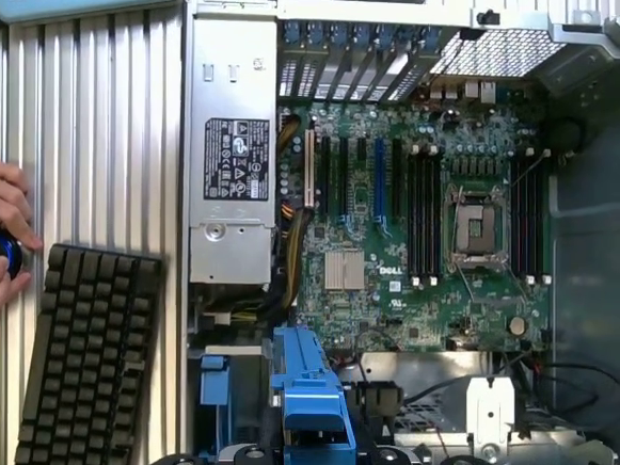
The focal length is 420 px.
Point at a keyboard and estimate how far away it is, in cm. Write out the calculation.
Position in the image: (97, 322)
Endpoints: (29, 375), (141, 393)
Size in pixels = sqrt((141 - 29)^2 + (393 - 375)^2) = 113 px
True size: about 12.3 cm
Distance from the camera = focal length * true size / size in pixels = 420 * 12.3 / 113 = 45.7 cm
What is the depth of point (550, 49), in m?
0.377
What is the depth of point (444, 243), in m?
0.485
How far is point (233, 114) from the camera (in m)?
0.327
